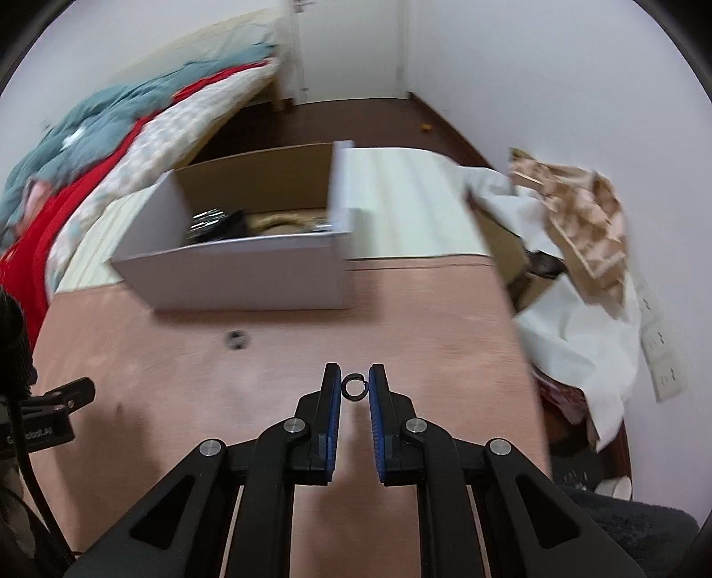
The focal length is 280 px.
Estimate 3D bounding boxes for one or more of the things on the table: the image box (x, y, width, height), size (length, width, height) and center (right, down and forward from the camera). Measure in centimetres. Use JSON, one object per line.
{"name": "white cardboard box", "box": [110, 142, 243, 169], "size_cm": [18.7, 12.8, 7.1], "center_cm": [-9.6, -5.3, 19.9]}

